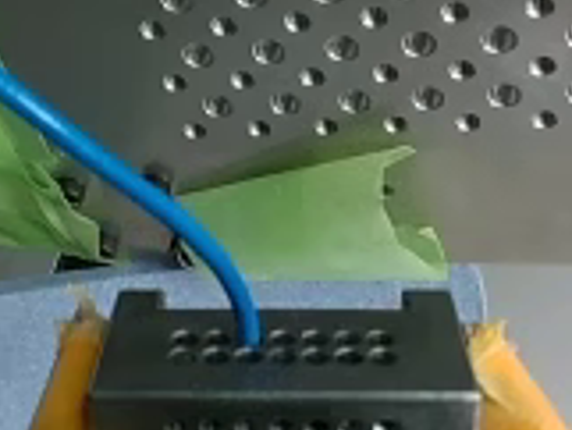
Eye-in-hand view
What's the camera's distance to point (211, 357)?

About 4.5 inches from the camera.

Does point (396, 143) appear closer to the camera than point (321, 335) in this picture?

No.

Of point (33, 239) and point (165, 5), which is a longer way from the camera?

Point (33, 239), by depth.

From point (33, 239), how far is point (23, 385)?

Just about 2.7 inches.

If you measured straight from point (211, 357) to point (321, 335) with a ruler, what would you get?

Looks like 0.5 inches.

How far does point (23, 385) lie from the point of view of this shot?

Depth: 16.4 inches.

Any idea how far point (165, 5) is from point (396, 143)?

Looks like 3.1 inches.

